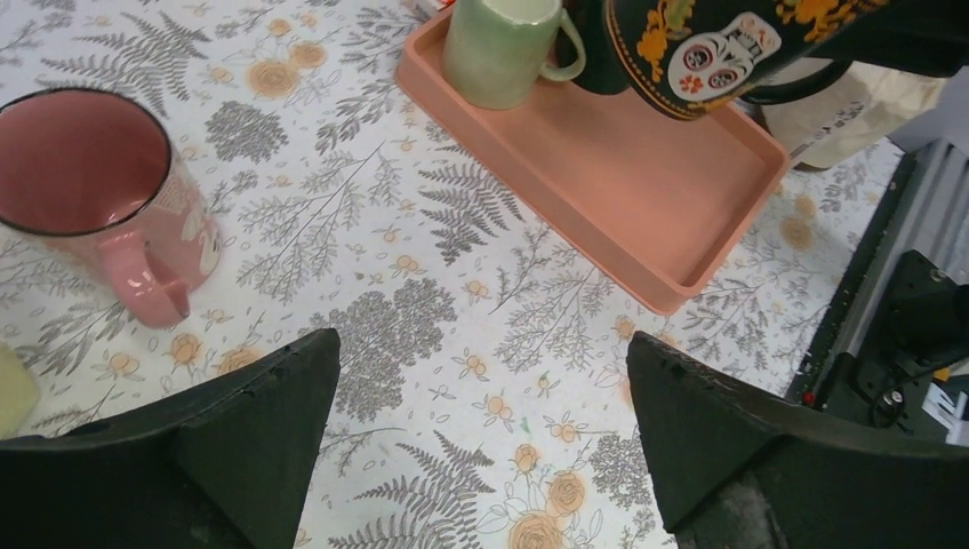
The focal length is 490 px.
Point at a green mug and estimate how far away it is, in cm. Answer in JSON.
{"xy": [503, 46], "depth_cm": 38.1}
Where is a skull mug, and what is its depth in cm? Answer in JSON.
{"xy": [709, 46], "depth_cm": 26.1}
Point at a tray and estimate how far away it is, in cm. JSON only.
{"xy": [640, 195], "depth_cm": 45.6}
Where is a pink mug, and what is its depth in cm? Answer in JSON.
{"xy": [86, 172], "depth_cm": 28.7}
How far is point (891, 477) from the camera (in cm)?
5.1
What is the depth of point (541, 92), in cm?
47.0
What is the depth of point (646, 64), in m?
0.28
